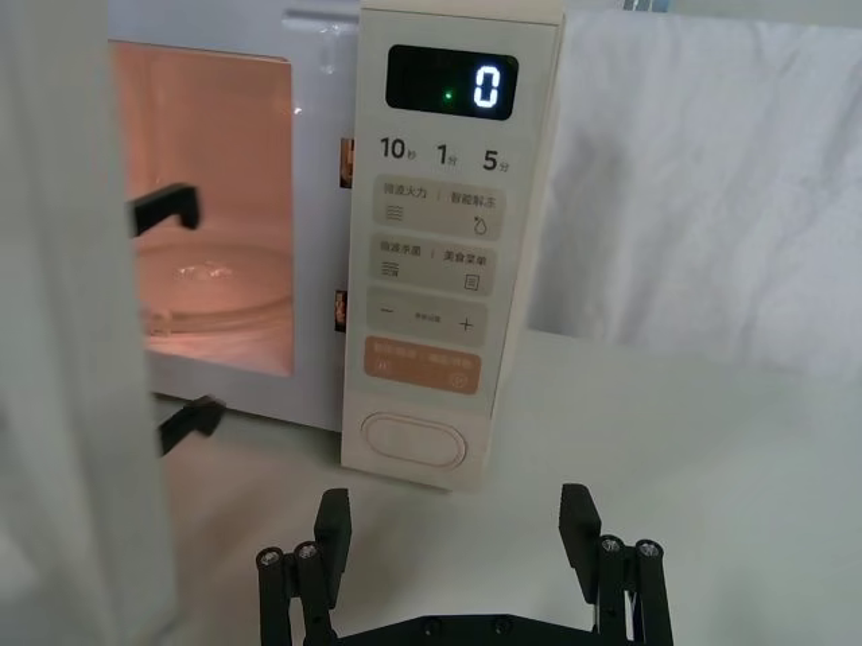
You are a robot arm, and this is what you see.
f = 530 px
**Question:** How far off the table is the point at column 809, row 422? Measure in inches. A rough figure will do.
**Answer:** 0

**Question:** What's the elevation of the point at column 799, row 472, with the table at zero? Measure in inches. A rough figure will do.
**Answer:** 0

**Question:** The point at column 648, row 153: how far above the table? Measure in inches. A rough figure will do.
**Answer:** 7

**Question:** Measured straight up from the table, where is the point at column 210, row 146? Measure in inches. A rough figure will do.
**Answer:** 5

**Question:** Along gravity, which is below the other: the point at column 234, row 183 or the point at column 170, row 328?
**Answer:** point at column 170, row 328

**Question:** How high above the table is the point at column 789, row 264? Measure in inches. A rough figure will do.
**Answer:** 3

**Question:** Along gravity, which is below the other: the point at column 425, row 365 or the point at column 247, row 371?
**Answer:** point at column 247, row 371

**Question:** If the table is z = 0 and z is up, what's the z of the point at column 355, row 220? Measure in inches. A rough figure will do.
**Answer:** 6

